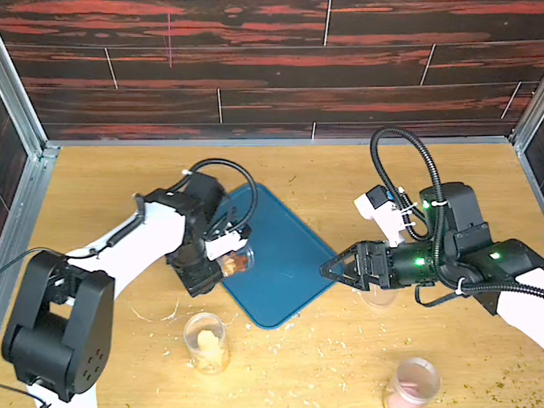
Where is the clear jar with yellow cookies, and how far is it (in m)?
(205, 335), 0.862 m
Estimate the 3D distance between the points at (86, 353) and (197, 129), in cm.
79.4
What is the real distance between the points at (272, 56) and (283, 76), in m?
0.054
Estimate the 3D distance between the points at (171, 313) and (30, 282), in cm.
46.4
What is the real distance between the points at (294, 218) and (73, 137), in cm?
60.4
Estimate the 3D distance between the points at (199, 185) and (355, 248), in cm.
26.0
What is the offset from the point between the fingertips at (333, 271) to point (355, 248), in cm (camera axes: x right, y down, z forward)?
1.7, -4.5, -8.7
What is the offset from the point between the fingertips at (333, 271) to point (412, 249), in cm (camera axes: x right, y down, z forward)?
9.5, -4.3, -8.3
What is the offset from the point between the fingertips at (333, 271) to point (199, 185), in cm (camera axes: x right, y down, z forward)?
-20.6, -13.1, 1.7
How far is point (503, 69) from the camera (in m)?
1.090
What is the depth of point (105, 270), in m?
0.526
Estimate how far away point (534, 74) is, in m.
1.115
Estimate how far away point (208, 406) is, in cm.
84.6
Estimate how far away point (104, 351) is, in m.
0.529
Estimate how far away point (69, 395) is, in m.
0.514
